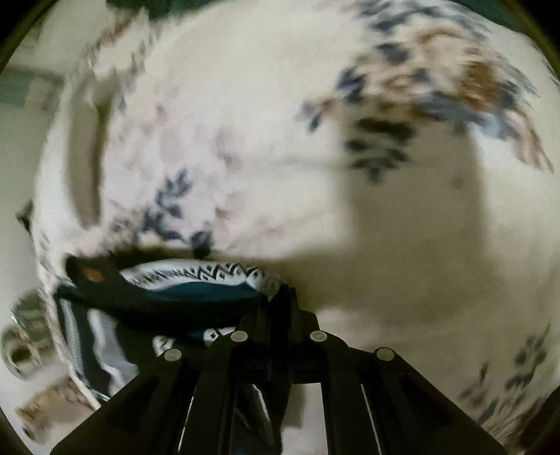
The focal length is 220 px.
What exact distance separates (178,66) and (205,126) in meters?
0.066

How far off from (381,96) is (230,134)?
71mm

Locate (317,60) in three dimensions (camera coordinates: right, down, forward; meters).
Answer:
(0.019, -0.081, 0.071)

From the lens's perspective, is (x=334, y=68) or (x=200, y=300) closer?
(x=334, y=68)

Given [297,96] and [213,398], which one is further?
[297,96]

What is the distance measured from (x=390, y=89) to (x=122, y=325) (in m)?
0.222

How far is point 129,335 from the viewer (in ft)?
0.403

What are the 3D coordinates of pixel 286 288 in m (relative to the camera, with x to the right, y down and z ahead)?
(0.005, 0.024, 0.102)

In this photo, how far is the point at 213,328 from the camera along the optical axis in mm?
112

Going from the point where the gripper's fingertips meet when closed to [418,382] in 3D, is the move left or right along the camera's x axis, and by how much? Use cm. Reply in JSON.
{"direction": "right", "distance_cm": 4.5}

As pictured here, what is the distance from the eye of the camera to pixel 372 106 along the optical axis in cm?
7.0

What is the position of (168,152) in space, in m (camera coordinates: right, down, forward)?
(-0.062, -0.050, 0.106)

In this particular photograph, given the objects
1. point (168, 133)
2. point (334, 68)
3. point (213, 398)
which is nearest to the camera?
point (213, 398)

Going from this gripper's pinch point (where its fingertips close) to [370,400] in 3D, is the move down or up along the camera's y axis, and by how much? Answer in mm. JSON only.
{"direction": "down", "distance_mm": 22}

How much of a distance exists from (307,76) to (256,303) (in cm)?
11.0

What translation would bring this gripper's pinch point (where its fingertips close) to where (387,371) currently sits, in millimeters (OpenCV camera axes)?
(36, 7, -75)

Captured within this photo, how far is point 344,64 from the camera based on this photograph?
0.068 metres

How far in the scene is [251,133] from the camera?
0.290 feet

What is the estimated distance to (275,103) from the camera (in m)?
0.082

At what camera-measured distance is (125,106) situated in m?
0.120

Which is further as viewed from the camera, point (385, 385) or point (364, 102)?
point (364, 102)

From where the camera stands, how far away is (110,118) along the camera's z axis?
0.427 ft

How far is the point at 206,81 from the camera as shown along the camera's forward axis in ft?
0.297

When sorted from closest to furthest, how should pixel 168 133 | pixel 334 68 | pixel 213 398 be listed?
pixel 213 398
pixel 334 68
pixel 168 133

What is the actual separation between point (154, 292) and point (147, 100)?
13.4 cm

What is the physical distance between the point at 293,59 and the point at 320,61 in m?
0.013

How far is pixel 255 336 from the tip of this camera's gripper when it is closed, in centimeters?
5.5
